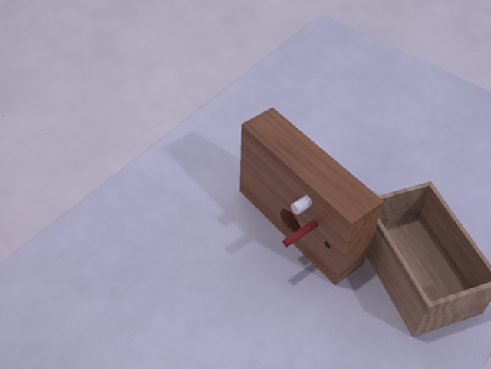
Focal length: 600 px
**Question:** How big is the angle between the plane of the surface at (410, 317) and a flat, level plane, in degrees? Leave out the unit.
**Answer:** 90

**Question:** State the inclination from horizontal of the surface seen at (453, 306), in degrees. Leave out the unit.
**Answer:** 90

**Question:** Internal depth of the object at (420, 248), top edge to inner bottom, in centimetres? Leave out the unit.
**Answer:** 3.4

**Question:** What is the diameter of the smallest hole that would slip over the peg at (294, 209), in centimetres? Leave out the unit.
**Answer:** 0.7

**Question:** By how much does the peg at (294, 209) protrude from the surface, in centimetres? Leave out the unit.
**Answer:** 1.1

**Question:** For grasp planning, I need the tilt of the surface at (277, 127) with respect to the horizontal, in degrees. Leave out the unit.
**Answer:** 0

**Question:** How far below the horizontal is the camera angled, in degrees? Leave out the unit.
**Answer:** 50

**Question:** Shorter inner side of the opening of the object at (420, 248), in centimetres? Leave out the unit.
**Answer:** 4.3

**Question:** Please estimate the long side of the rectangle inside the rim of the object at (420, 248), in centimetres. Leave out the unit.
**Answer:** 7.4

